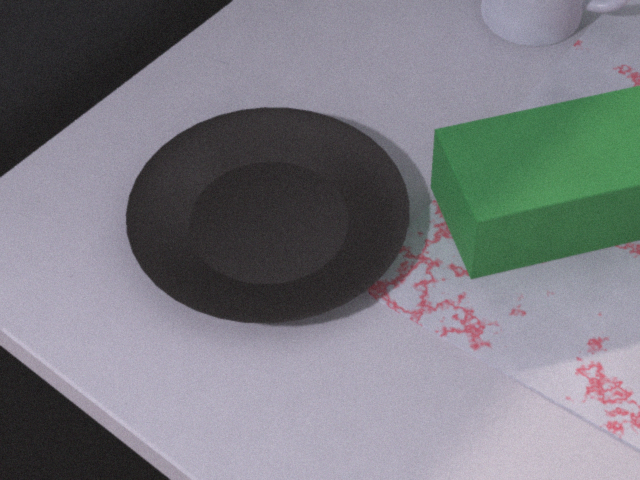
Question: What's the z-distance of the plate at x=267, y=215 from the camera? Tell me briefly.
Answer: Roughly 37 inches.

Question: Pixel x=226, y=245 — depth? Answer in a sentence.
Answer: The depth is 36 inches.

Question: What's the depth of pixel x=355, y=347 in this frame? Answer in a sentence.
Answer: The camera is 34 inches from pixel x=355, y=347.

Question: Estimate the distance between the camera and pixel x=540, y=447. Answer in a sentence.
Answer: It's about 32 inches away.

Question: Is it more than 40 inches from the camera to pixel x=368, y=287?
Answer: no

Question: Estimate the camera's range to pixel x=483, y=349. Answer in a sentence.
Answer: Pixel x=483, y=349 sits about 34 inches away.

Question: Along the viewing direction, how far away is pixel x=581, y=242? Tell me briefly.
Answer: Maybe 36 inches.

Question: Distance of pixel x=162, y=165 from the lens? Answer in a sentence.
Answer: I'd say 37 inches.

